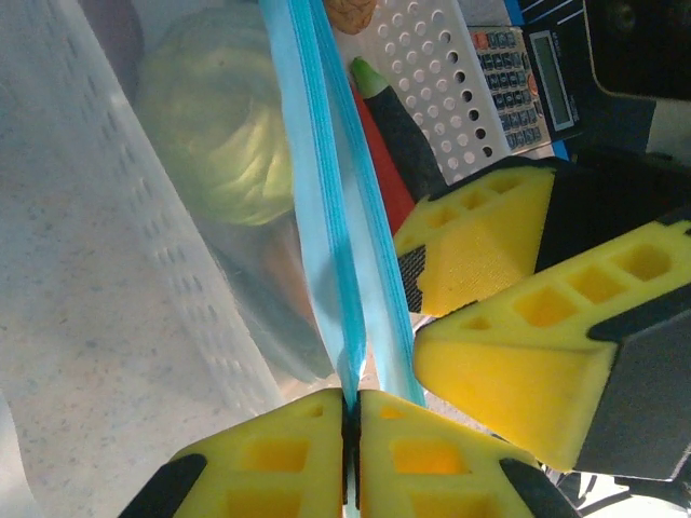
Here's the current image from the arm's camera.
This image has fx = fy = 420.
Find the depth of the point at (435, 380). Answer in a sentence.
The distance between the lens and the point at (435, 380) is 0.097 metres.
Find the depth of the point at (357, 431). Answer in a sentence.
The distance between the lens and the point at (357, 431) is 0.080 metres.
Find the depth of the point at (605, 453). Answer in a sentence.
The distance between the lens and the point at (605, 453) is 0.088 metres.
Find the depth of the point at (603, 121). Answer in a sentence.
The distance between the lens and the point at (603, 121) is 0.572 metres.
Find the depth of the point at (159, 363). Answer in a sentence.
The distance between the lens and the point at (159, 363) is 0.216 metres.
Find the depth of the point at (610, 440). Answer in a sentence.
The distance between the lens and the point at (610, 440) is 0.087 metres.
